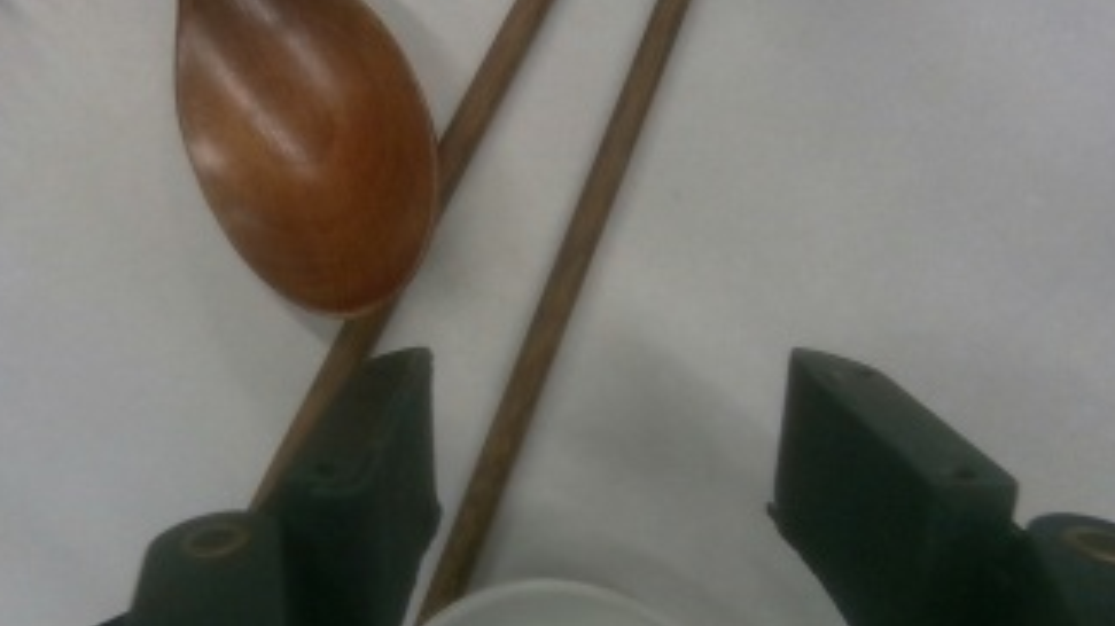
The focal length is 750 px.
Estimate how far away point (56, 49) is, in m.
0.138
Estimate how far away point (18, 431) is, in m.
0.140
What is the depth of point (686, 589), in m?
0.133
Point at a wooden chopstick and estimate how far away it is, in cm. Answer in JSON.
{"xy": [356, 342], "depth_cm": 13.5}
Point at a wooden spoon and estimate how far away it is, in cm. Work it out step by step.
Pixel: (301, 98)
Opposite edges: (184, 129), (428, 123)
Apparent size = sqrt((428 - 184)^2 + (129 - 123)^2) = 244 px
Physical size ≈ 4.0 cm
Distance from the camera = focal length * physical size / apparent size = 750 * 4.0 / 244 = 12.3 cm
